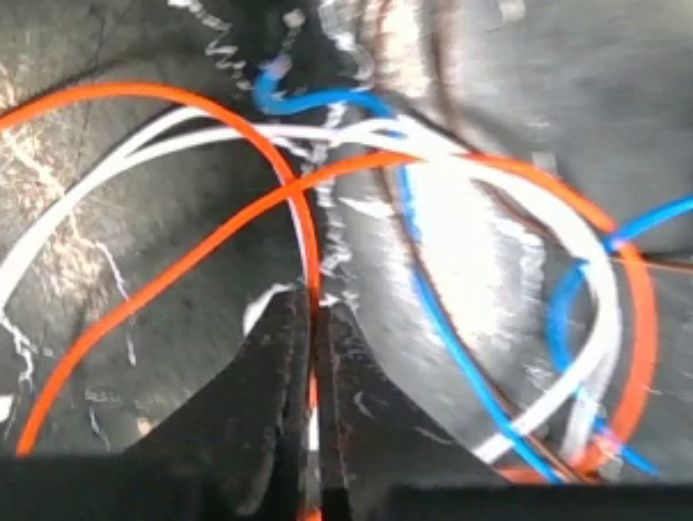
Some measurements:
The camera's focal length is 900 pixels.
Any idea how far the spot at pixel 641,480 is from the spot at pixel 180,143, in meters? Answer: 0.120 m
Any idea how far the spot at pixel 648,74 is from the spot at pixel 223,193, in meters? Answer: 0.080 m
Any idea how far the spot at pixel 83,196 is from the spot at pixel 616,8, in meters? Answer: 0.101 m
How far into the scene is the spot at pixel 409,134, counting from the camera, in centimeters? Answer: 16.1 cm
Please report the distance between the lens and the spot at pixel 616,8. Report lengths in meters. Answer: 0.156 m
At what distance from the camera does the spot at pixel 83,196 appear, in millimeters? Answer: 159 mm
